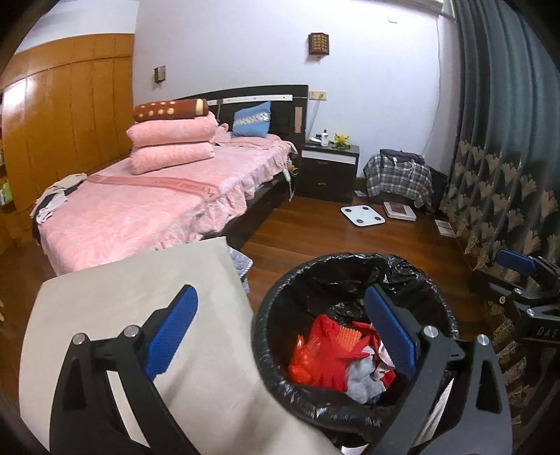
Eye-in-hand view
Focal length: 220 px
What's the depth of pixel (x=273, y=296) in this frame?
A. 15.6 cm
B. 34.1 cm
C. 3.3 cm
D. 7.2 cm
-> B. 34.1 cm
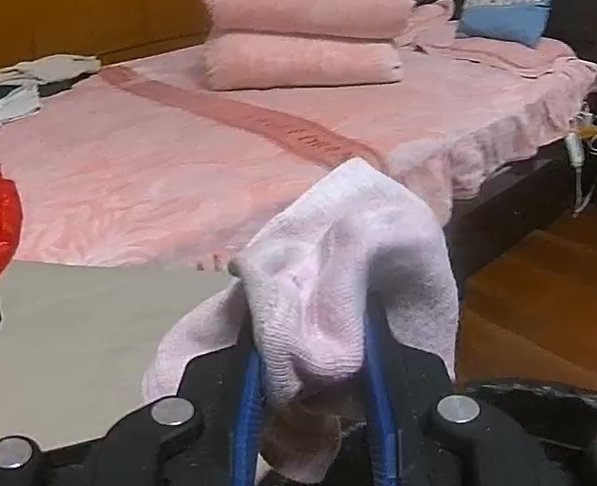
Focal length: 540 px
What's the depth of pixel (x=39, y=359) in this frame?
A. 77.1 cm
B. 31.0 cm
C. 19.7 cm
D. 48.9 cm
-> D. 48.9 cm
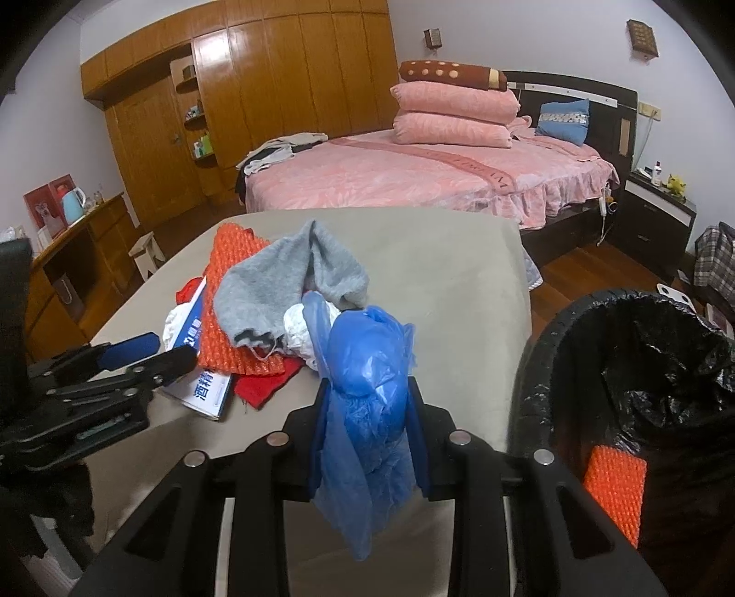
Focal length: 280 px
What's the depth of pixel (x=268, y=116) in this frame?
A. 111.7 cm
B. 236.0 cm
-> B. 236.0 cm
